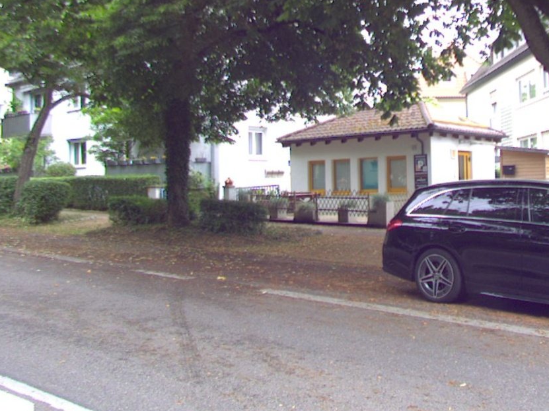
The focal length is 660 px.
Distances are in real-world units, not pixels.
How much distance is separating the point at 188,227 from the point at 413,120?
8478 mm

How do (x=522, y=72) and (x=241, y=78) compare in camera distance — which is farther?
(x=522, y=72)

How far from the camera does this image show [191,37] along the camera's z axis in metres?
12.4

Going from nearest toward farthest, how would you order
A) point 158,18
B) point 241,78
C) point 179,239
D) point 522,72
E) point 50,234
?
point 158,18
point 179,239
point 241,78
point 50,234
point 522,72

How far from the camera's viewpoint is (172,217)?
16484mm

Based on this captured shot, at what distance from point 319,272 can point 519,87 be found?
22.4 meters

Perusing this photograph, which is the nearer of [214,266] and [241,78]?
[214,266]

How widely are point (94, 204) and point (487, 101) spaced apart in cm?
2026

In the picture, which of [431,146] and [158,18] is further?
[431,146]

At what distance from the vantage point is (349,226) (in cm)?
1844

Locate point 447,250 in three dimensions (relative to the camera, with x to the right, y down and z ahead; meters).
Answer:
(2.03, 0.52, 7.57)

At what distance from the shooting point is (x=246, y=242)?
1453 cm

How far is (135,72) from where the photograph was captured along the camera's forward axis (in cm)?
1319

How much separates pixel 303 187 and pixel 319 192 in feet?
2.31

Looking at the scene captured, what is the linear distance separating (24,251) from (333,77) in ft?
25.1

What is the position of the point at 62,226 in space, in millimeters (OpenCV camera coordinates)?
(-6565, 609, 22028)

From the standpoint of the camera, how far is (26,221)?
2192 cm

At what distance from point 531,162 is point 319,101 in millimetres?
6878

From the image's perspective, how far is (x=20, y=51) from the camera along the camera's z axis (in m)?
14.9

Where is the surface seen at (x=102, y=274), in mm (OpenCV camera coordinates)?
(-2602, 1020, 10757)

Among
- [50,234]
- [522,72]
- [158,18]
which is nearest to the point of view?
[158,18]

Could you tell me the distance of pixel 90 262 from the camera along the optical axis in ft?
40.9

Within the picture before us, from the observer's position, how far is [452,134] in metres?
19.8
